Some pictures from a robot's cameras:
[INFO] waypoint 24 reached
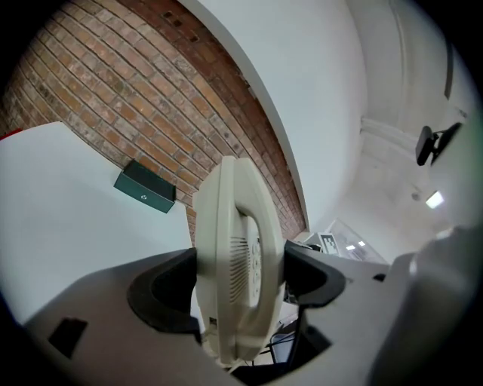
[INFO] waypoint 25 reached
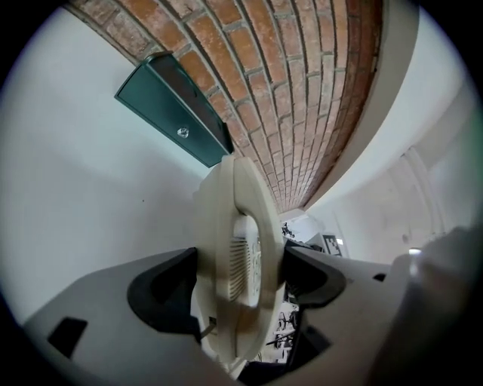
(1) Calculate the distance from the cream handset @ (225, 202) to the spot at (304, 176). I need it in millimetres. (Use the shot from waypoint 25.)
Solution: 962
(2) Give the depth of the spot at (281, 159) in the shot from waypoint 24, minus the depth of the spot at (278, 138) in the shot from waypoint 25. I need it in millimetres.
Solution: 329
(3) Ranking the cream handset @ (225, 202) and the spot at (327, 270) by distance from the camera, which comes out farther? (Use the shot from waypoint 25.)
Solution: cream handset @ (225, 202)
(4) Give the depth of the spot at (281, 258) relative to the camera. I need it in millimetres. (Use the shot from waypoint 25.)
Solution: 67
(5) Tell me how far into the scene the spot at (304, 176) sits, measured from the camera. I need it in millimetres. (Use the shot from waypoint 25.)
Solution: 856
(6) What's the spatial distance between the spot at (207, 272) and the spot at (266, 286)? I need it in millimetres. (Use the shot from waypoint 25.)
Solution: 40
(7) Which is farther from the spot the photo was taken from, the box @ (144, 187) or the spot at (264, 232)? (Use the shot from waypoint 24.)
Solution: box @ (144, 187)
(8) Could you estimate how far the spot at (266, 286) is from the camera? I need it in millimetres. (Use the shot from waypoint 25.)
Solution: 58
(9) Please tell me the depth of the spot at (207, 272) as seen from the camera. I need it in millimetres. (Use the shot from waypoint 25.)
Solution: 67
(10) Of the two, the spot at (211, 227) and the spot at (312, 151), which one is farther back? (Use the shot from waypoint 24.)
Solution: spot at (312, 151)
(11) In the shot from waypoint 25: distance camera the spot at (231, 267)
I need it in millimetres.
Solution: 66
